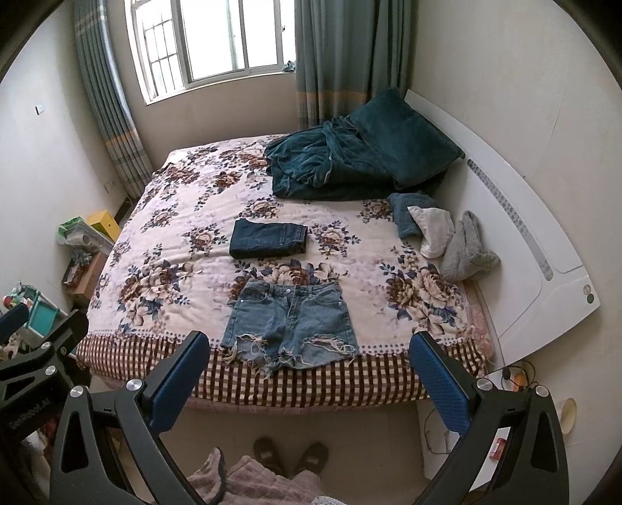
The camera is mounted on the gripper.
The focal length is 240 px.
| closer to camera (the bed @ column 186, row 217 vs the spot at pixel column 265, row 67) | The bed @ column 186, row 217 |
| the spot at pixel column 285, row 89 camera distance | 1494 mm |
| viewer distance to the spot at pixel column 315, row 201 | 1154 mm |
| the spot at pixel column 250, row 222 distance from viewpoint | 1013 mm |
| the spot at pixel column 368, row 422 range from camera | 944 mm |
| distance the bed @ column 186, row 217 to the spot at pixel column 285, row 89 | 1265 mm |
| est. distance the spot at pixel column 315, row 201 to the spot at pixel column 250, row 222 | 346 mm |
